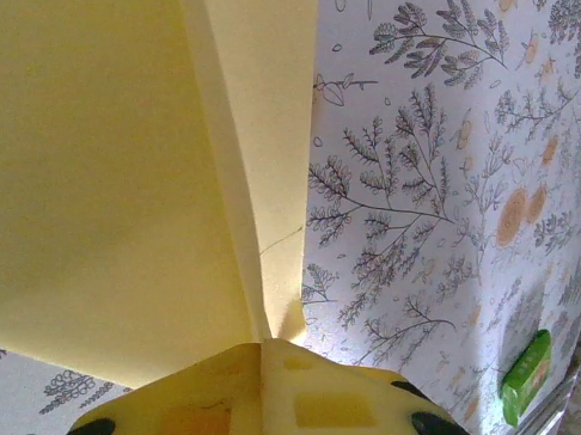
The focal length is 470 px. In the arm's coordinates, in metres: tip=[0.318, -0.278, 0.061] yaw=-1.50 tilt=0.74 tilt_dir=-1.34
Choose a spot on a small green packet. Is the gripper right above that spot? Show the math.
Small green packet: at (527, 375)
Going straight down, the gripper lands at: (164, 292)
Error right in the picture ≈ 0.326 m
Error up in the picture ≈ -0.217 m
Picture right, in the arm's axes = (cos(yaw), sin(yaw)) = (cos(-1.50), sin(-1.50)) = (0.071, -0.997)
Picture up, in the arm's axes = (-sin(yaw), cos(yaw)) = (0.997, 0.071)
Move = error right * picture right + error up * picture up = 0.326 * (0.071, -0.997) + (-0.217) * (0.997, 0.071) = (-0.193, -0.340) m
Target = tip + move = (0.318, -0.278) + (-0.193, -0.340) = (0.125, -0.618) m
Length of the move = sqrt((-0.193)^2 + (-0.340)^2) = 0.391 m
Lined up (within 0.02 m)? 0.391 >= 0.02, so no
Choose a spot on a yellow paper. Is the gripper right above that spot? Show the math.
Yellow paper: at (121, 271)
Going straight down, the gripper lands at: (164, 292)
Error right in the picture ≈ -0.010 m
Error up in the picture ≈ 0.010 m
Picture right, in the arm's axes = (cos(yaw), sin(yaw)) = (cos(-1.50), sin(-1.50)) = (0.071, -0.997)
Picture up, in the arm's axes = (-sin(yaw), cos(yaw)) = (0.997, 0.071)
Move = error right * picture right + error up * picture up = -0.010 * (0.071, -0.997) + 0.010 * (0.997, 0.071) = (0.009, 0.011) m
Target = tip + move = (0.318, -0.278) + (0.009, 0.011) = (0.327, -0.267) m
Length of the move = sqrt(0.009^2 + 0.011^2) = 0.014 m
Lined up (within 0.02 m)? 0.014 < 0.02, so yes
